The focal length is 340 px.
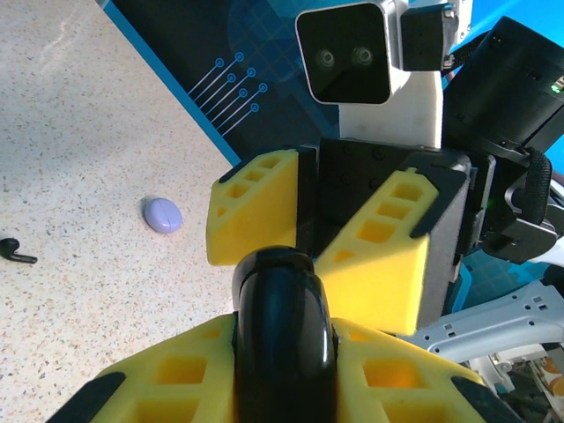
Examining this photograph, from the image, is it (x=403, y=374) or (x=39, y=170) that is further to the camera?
(x=39, y=170)

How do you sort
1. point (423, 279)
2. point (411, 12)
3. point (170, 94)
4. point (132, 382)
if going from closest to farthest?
1. point (132, 382)
2. point (423, 279)
3. point (411, 12)
4. point (170, 94)

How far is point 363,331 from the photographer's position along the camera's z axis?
0.078 metres

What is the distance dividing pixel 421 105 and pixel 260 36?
0.571 meters

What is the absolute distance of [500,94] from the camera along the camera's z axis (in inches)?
7.21

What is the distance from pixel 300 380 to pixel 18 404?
0.934 feet

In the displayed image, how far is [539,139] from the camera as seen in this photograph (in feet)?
0.685

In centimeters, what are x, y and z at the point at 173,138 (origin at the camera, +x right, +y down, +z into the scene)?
(-18.2, -12.1, 57.4)

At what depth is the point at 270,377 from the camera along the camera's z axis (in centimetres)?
6.2

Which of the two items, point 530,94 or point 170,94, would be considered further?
point 170,94

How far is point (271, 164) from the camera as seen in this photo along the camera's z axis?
163 millimetres

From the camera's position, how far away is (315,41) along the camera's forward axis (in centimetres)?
14.6

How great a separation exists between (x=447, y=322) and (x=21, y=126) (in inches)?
21.67

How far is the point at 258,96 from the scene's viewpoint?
2.260ft

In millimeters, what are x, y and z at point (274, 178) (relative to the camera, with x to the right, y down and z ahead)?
(-3, -14, 150)

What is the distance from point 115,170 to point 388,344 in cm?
43.9

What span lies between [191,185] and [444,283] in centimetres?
47.3

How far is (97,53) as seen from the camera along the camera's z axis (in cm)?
53.4

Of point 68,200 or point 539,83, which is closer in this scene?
point 539,83

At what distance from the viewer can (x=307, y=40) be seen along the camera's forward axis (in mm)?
148

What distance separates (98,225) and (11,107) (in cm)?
15.6

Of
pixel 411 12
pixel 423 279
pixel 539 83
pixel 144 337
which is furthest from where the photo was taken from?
pixel 144 337

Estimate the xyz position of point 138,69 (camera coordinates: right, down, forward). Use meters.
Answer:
(-0.255, -0.252, 0.605)
